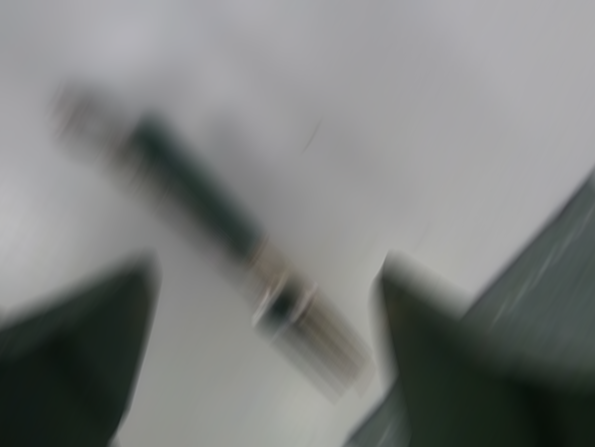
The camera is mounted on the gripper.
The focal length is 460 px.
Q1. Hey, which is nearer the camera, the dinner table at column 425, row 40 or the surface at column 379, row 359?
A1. the dinner table at column 425, row 40

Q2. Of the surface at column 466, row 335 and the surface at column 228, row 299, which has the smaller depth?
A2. the surface at column 466, row 335

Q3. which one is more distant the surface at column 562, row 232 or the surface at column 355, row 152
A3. the surface at column 562, row 232

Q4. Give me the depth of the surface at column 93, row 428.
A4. 10.1 cm

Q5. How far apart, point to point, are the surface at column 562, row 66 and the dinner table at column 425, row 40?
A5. 9.1 cm

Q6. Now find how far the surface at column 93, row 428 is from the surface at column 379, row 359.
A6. 20.8 cm

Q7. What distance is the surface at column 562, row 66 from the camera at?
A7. 26.5 cm

